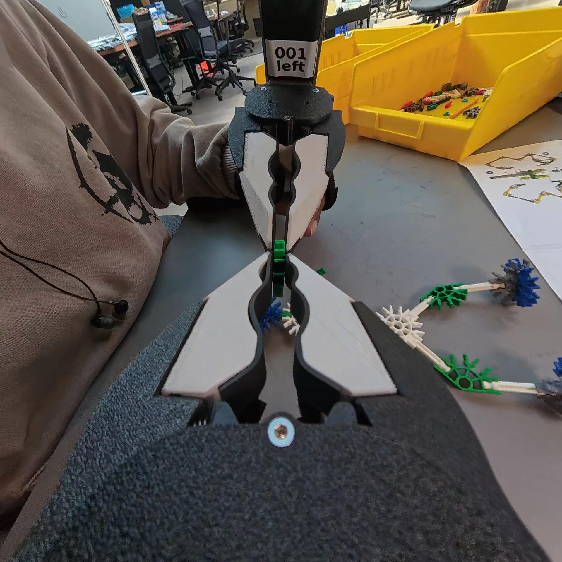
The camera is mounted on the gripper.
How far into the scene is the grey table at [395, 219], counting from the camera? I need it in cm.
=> The camera sees the grey table at [395, 219] at a depth of 28.1 cm.
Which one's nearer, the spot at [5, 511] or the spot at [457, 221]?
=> Between the spot at [5, 511] and the spot at [457, 221], the one more in the foreground is the spot at [5, 511].
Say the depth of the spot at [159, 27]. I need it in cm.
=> The estimated depth of the spot at [159, 27] from the camera is 320.9 cm.
